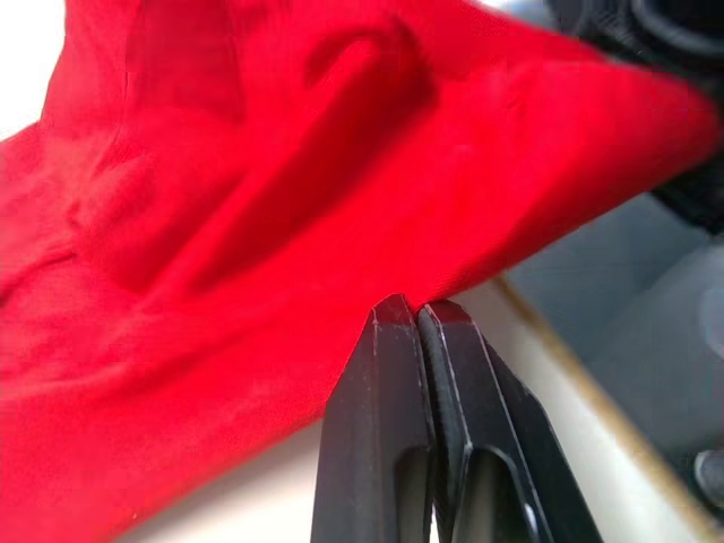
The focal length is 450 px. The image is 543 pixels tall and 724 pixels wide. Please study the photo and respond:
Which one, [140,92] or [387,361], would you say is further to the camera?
[140,92]

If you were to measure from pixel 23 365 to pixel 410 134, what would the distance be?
14.1 cm

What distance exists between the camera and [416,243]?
0.109 m

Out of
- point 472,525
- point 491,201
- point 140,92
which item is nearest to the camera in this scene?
point 472,525

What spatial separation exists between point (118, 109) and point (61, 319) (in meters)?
0.070

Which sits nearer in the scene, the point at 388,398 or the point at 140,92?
the point at 388,398

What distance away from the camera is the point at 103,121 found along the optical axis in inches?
5.48

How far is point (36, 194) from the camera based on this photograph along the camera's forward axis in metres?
0.160

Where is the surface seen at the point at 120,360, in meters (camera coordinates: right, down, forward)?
(-0.071, 0.026, 0.130)

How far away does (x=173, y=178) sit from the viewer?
12.7cm

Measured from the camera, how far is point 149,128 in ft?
0.442

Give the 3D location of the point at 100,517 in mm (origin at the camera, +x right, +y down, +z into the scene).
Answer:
(-72, 68, 120)

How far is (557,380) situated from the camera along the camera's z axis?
117 millimetres

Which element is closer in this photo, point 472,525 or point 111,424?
point 472,525

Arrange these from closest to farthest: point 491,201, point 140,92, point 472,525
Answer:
point 472,525, point 491,201, point 140,92

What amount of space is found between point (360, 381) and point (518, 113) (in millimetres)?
76

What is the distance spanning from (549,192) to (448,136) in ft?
0.126

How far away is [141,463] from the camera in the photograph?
0.119 m

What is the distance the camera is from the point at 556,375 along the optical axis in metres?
0.118

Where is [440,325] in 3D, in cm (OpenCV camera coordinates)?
(1.3, 0.9, 7.6)

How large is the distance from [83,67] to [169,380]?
0.335 ft

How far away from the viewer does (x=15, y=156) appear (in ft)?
0.558
